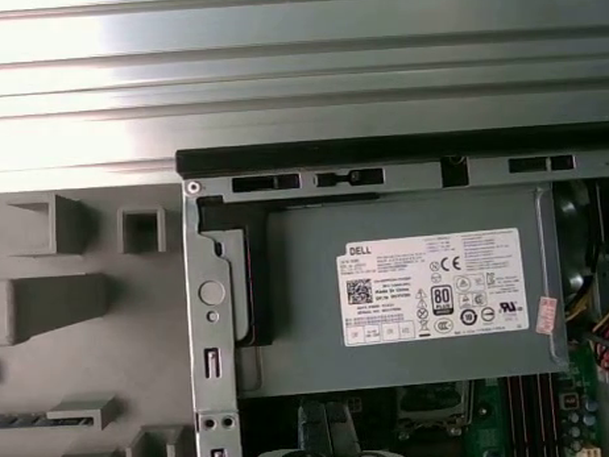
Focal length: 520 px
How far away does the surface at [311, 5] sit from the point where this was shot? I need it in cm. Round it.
~39 cm
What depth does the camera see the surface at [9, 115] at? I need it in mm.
~374 mm
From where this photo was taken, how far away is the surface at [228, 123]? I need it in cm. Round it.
~38 cm
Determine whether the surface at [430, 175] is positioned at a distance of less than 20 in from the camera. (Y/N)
Y
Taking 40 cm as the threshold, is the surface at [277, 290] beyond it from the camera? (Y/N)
N
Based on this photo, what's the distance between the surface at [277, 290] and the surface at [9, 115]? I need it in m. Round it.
~0.28 m
